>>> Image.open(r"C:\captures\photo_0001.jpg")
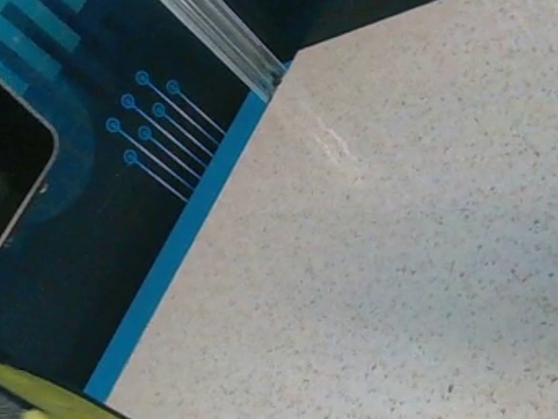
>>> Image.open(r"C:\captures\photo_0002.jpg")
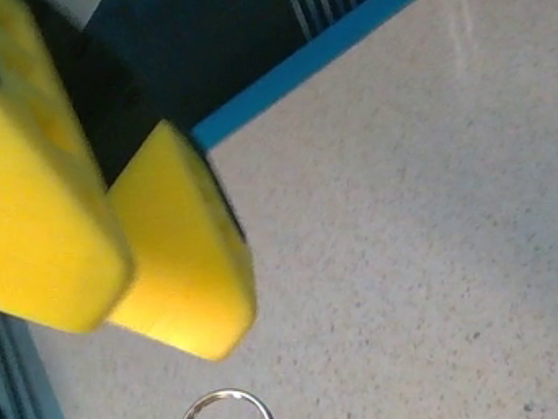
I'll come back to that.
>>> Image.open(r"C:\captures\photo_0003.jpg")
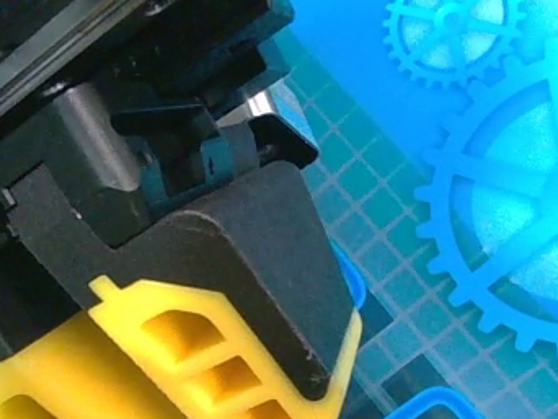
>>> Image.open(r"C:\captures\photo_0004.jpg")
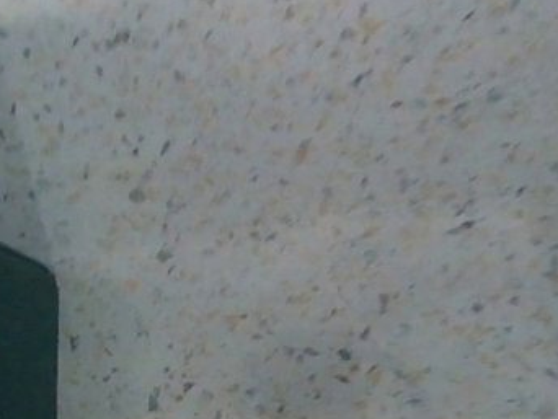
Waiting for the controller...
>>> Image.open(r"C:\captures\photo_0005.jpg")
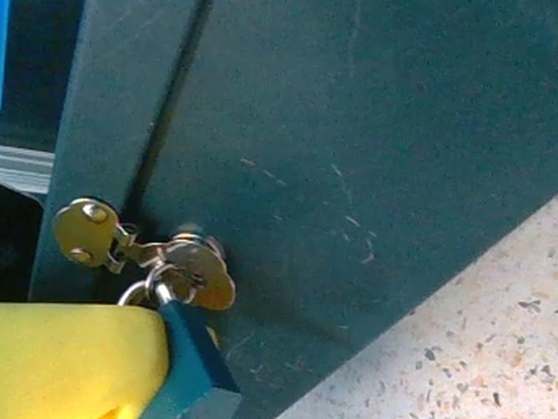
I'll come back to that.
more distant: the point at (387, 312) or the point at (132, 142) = The point at (387, 312)
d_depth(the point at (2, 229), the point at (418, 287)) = 6.2 cm
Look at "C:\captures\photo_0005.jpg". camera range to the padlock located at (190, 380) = 10.7 cm
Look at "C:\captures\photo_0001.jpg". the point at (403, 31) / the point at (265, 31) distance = 22.5 cm
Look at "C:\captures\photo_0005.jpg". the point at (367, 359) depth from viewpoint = 22.3 cm
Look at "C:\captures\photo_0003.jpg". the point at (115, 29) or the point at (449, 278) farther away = The point at (449, 278)
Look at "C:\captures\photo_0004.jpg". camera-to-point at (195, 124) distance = 16.9 cm
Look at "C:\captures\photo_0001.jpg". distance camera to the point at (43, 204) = 71.8 cm
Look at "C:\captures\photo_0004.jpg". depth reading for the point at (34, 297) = 14.1 cm
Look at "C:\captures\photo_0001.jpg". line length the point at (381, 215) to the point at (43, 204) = 39.5 cm
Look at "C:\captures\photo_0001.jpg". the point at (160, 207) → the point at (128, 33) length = 21.6 cm
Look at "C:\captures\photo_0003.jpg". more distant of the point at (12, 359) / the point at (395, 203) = The point at (395, 203)
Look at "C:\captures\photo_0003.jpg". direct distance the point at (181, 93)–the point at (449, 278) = 55.5 cm
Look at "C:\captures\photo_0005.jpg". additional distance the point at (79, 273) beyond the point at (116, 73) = 3.7 cm
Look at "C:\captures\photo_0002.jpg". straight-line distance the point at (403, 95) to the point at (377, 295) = 25.5 cm
